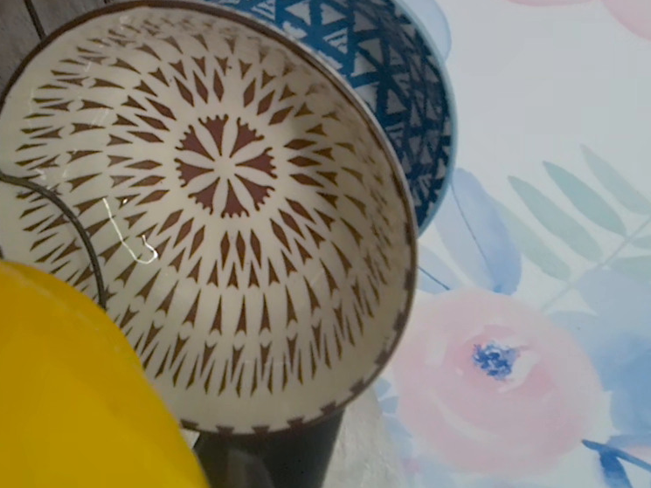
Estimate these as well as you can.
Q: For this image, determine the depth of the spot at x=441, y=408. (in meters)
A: Roughly 0.445 m from the viewpoint.
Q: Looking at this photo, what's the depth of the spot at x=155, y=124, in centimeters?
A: Depth: 17.5 cm.
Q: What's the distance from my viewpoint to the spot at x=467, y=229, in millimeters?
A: It's roughly 369 mm from the lens.
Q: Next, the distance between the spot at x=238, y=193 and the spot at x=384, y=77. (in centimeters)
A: roughly 6.2 cm
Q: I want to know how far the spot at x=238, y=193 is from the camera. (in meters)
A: 0.186 m, roughly.
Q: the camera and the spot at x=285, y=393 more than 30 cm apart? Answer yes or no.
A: no
